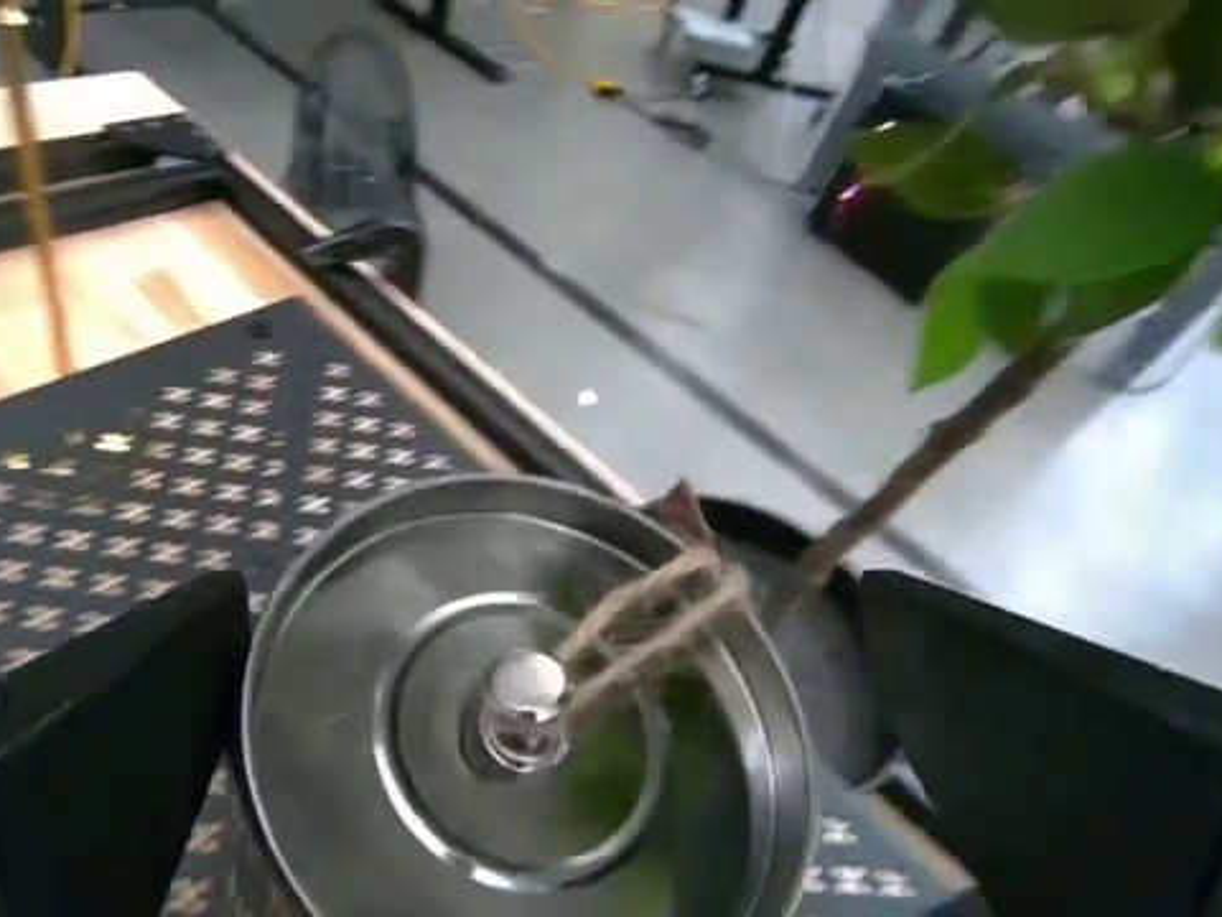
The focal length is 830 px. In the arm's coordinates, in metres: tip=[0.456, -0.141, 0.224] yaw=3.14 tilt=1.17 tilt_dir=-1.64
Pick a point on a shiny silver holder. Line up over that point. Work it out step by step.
Shiny silver holder: at (515, 701)
Spot straight below the gripper: (551, 653)
Gap right in the picture ~ -0.005 m
Gap up in the picture ~ -0.008 m
Picture right, in the arm's axes = (cos(yaw), sin(yaw)) = (cos(3.14), sin(3.14)) = (-1.000, 0.002)
Picture up, in the arm's axes = (-sin(yaw), cos(yaw)) = (-0.002, -1.000)
Move = gap right * picture right + gap up * picture up = -0.005 * (-1.000, 0.002) + (-0.008) * (-0.002, -1.000) = (0.005, 0.008) m
Target = tip + move = (0.456, -0.141) + (0.005, 0.008) = (0.461, -0.133) m
Distance to move = sqrt(0.005**2 + 0.008**2) = 0.009 m
Lined up before moving (within 0.02 m)? 0.009 < 0.02, so yes
